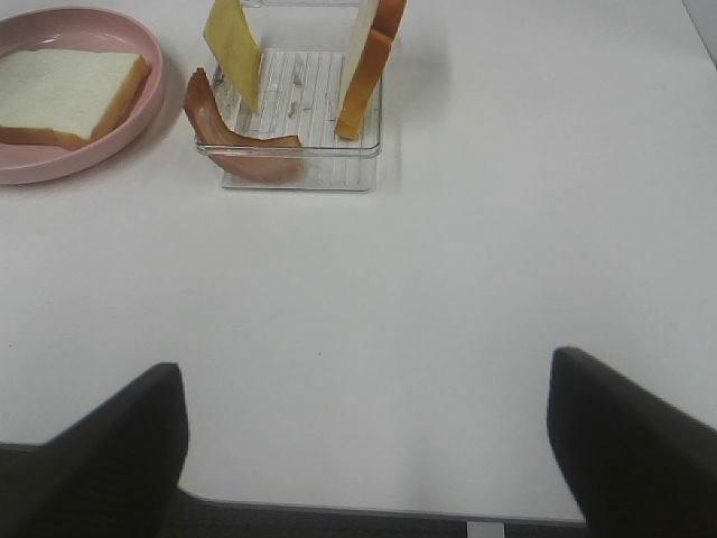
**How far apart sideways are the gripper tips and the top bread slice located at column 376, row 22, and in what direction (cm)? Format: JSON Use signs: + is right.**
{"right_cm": 1.9}

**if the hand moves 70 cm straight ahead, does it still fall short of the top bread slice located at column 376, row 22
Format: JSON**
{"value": false}

